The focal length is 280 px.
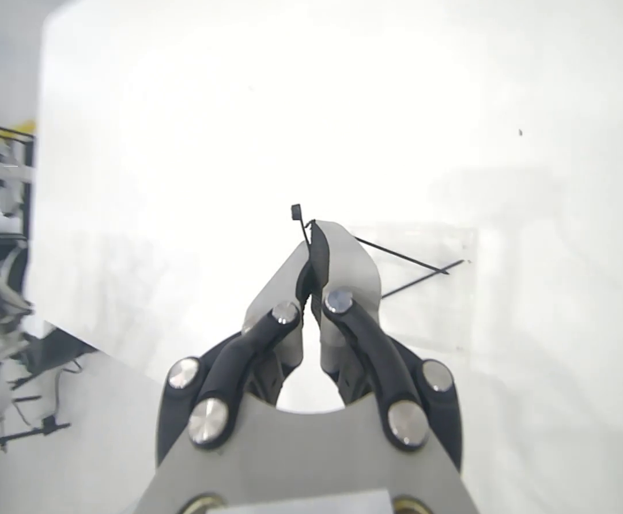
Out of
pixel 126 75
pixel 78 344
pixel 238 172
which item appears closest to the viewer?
pixel 238 172

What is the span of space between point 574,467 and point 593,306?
0.100m

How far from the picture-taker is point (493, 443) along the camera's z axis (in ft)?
0.590

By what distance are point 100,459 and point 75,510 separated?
0.820 m

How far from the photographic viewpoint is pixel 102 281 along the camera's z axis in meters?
0.418

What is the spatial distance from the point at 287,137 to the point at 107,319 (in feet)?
1.313

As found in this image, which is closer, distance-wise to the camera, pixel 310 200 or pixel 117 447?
pixel 310 200

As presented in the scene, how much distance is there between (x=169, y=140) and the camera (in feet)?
1.081

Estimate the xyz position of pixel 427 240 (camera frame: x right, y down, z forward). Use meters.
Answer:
(0.089, -0.014, 0.194)

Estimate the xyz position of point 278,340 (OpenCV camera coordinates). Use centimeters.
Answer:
(-0.9, 2.3, 7.3)

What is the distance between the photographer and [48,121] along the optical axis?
49.8 cm

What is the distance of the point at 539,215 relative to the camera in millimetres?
163

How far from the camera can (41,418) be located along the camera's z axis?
7.704 ft

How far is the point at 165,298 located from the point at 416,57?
1.223ft

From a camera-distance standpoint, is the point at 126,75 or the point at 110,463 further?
the point at 110,463

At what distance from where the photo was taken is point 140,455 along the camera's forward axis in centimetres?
173.0

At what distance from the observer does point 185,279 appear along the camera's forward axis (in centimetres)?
32.4
